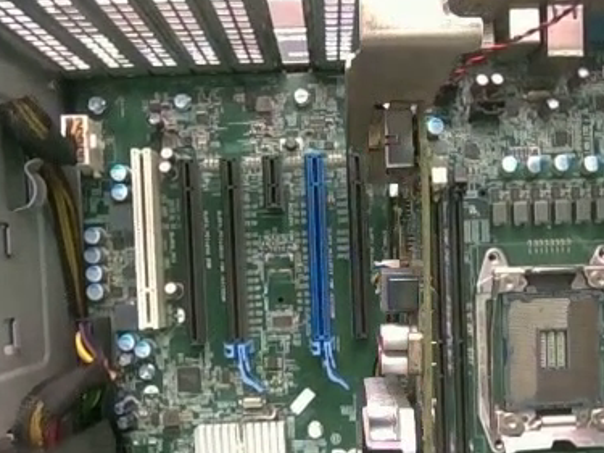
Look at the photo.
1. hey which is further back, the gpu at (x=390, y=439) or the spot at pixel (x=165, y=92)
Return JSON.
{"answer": "spot at pixel (x=165, y=92)"}
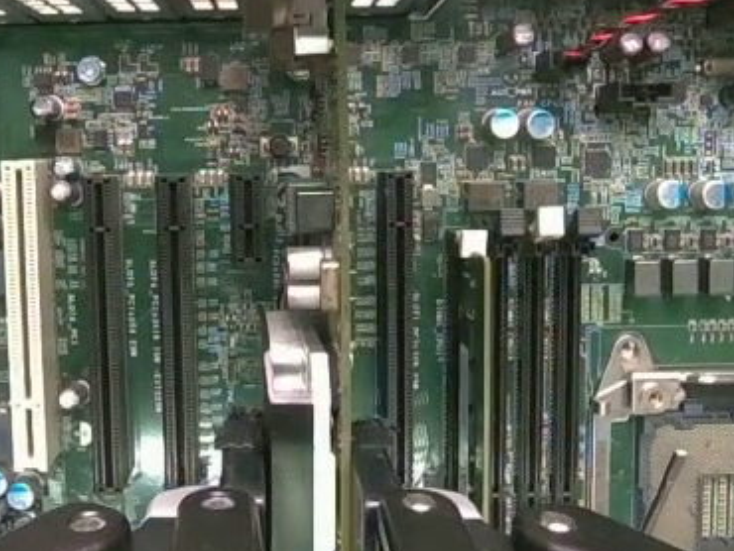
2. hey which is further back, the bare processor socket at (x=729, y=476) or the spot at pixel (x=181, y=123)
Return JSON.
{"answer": "bare processor socket at (x=729, y=476)"}
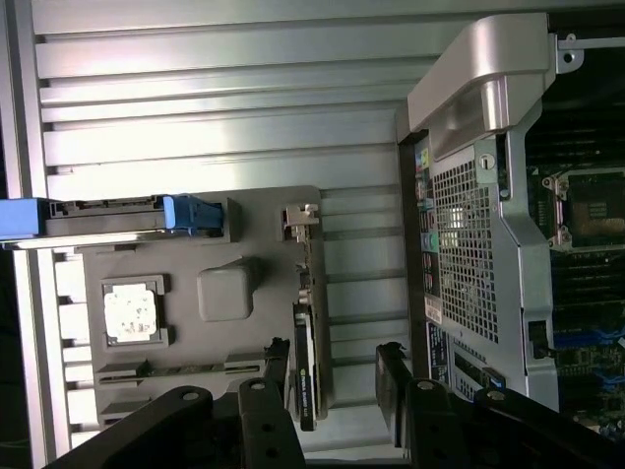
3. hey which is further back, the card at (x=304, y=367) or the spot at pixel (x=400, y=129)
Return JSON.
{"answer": "spot at pixel (x=400, y=129)"}
